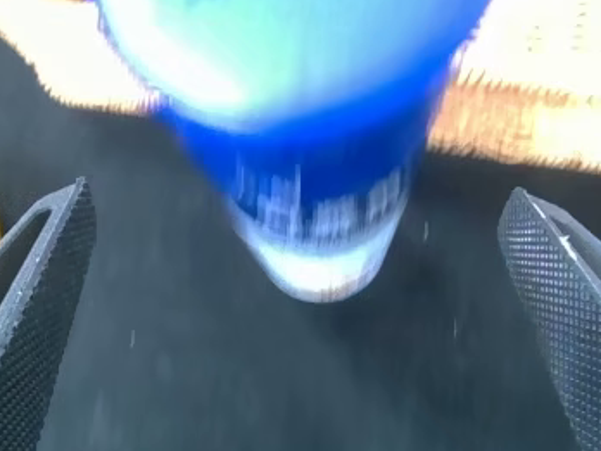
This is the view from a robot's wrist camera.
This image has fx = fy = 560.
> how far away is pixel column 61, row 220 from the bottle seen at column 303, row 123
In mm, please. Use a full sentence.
A straight line from the bottle seen at column 303, row 123 to pixel column 61, row 220 would be 64 millimeters long.
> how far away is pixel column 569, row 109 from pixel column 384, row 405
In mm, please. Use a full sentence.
A straight line from pixel column 384, row 405 to pixel column 569, row 109 would be 119 millimeters long.
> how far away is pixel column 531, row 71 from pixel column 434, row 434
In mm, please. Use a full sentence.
A straight line from pixel column 434, row 434 to pixel column 531, row 71 would be 127 millimeters long.
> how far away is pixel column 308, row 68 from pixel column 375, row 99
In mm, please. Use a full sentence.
A straight line from pixel column 375, row 99 to pixel column 308, row 68 would be 9 millimeters long.
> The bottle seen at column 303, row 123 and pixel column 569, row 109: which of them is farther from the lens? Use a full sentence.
Comparing how far the bottle seen at column 303, row 123 and pixel column 569, row 109 are from the camera, the farther is pixel column 569, row 109.
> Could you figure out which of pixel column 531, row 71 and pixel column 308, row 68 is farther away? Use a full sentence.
Of pixel column 531, row 71 and pixel column 308, row 68, the one sitting further away is pixel column 531, row 71.
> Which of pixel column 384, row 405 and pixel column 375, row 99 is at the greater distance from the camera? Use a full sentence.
When pixel column 384, row 405 and pixel column 375, row 99 are compared by camera distance, the farther is pixel column 384, row 405.
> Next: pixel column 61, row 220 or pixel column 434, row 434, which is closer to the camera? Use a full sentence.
Comparing pixel column 61, row 220 and pixel column 434, row 434, the smaller distance from the camera belongs to pixel column 61, row 220.
